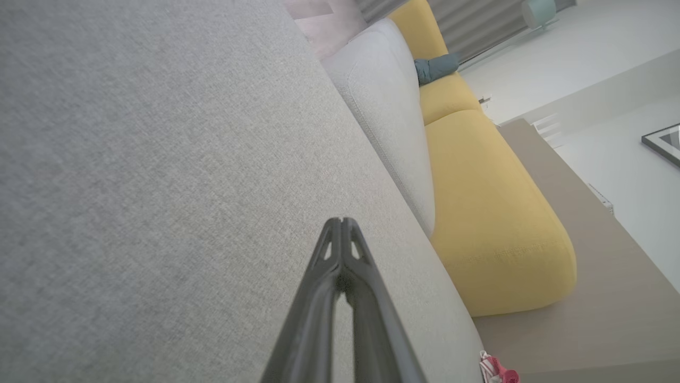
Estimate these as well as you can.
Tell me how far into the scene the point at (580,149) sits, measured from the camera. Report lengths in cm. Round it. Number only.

157

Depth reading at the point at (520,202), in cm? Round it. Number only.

80

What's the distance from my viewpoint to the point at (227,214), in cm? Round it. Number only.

16

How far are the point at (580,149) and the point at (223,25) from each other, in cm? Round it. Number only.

211

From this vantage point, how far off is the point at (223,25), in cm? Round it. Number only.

22

